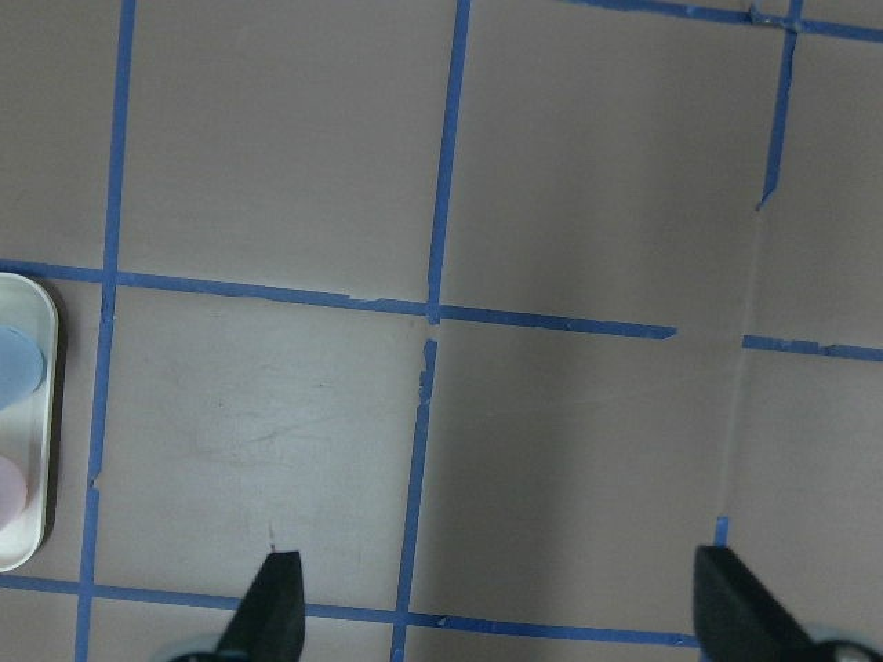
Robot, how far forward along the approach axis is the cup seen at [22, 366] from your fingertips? 291 mm.
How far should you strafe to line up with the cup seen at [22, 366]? Left: 313 mm.
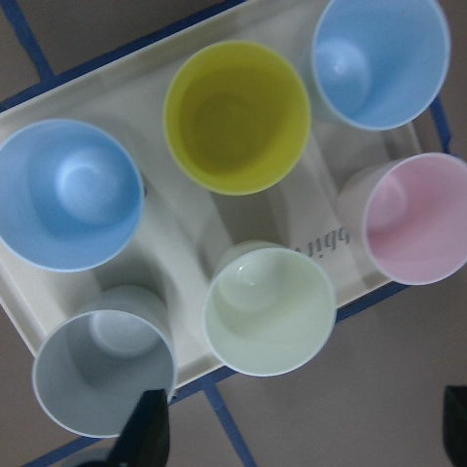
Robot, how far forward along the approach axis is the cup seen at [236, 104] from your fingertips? 143 mm.
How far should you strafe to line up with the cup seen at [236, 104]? Left: 34 mm.
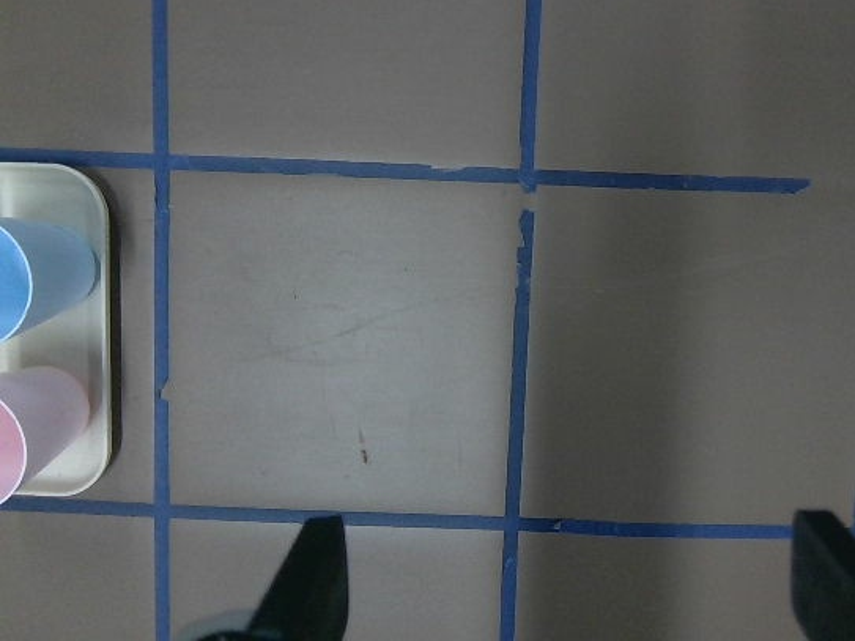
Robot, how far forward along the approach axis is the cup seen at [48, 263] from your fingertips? 268 mm.
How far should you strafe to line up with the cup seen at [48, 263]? Left: 283 mm.
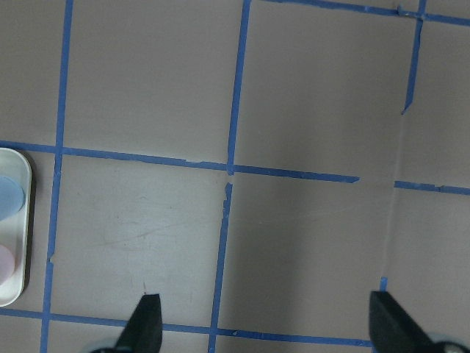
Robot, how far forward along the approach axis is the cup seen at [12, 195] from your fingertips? 295 mm.
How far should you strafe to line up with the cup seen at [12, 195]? Left: 316 mm.
